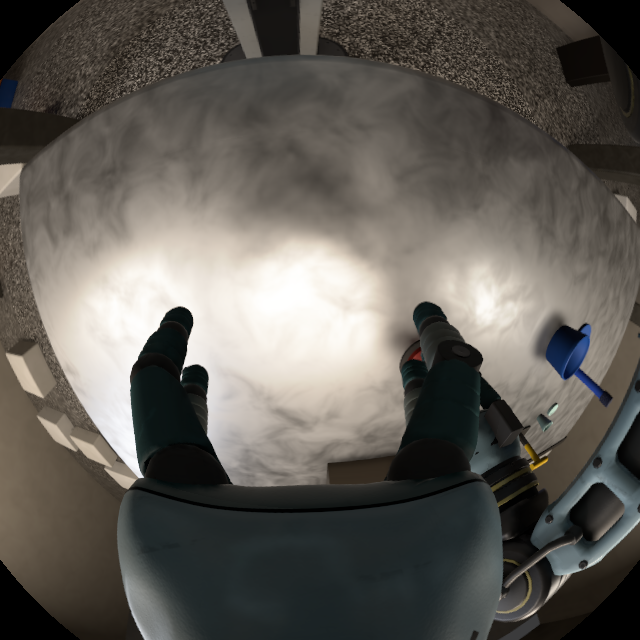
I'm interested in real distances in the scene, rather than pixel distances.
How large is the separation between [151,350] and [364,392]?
0.261m

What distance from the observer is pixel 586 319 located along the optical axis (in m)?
0.283

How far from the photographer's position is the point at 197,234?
19.5cm

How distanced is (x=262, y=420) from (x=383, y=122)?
37.1cm

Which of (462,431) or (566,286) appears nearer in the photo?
(462,431)

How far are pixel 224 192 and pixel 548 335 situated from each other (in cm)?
51.2

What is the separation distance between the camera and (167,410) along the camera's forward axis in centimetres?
4.7

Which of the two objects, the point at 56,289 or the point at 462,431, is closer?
the point at 462,431

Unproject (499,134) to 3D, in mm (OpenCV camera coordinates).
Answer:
(200, -207, 157)

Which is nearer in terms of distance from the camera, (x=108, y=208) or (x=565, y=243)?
(x=108, y=208)

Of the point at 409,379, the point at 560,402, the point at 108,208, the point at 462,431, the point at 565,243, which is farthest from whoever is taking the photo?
the point at 560,402

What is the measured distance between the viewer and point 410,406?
10.5 centimetres

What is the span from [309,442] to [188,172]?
14.66 inches

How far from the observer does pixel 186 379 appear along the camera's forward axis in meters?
0.115

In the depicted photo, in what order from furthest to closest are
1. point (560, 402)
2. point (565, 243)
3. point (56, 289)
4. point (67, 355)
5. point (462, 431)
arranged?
point (560, 402) → point (67, 355) → point (565, 243) → point (56, 289) → point (462, 431)

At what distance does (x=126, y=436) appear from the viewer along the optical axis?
1.065 feet

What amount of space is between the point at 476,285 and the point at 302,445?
0.325 metres

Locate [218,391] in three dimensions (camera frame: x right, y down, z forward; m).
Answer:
(-0.128, 0.090, 0.276)

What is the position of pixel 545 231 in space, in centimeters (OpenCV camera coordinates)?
(30.4, -11.9, 20.7)

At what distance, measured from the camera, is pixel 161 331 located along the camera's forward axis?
84 millimetres

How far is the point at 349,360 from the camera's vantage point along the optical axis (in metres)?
0.267

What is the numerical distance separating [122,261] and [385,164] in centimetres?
28.5

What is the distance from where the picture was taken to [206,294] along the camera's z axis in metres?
0.222
